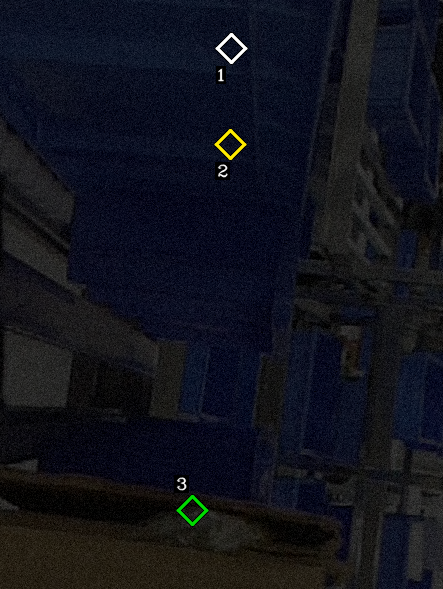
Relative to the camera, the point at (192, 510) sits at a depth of 0.35 metres.
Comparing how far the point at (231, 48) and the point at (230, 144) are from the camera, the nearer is the point at (231, 48).
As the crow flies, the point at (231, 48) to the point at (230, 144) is 0.14 metres.
